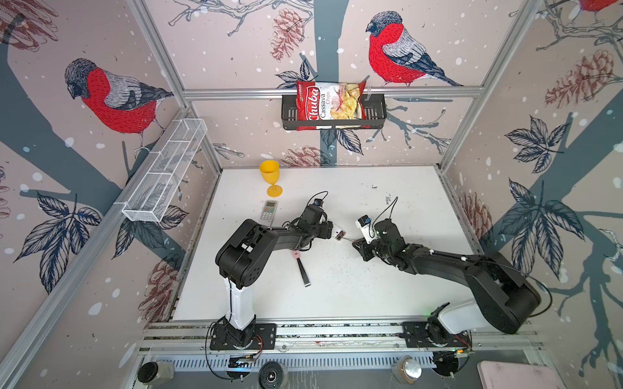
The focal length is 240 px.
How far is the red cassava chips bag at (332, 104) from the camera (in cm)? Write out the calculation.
Edges: (330, 82), (333, 127)
Actual size ≈ 16.3 cm
Size in pixels = √((333 − 330)² + (127 − 82)²) = 45 px
Depth = focal length × actual size ÷ size in pixels = 240 × 16.3 ÷ 45 = 86.9 cm
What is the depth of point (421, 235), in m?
0.981
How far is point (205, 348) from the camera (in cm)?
71.7
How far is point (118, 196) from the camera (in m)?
0.654
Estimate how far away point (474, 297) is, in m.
0.470
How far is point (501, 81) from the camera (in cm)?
88.9
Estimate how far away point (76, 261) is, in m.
0.533
